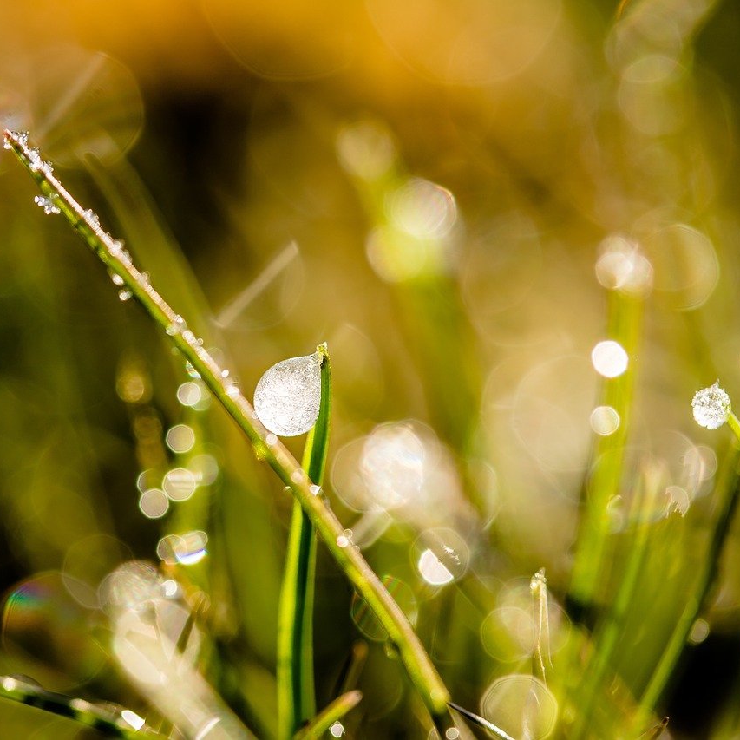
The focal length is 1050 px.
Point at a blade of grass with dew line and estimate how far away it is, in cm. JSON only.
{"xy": [245, 420], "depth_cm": 3.2}
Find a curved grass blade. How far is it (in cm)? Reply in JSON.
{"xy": [301, 581], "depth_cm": 3.5}
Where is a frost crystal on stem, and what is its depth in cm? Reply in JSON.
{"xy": [290, 396], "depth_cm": 3.5}
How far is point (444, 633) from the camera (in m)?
0.046
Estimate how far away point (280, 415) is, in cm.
3.5
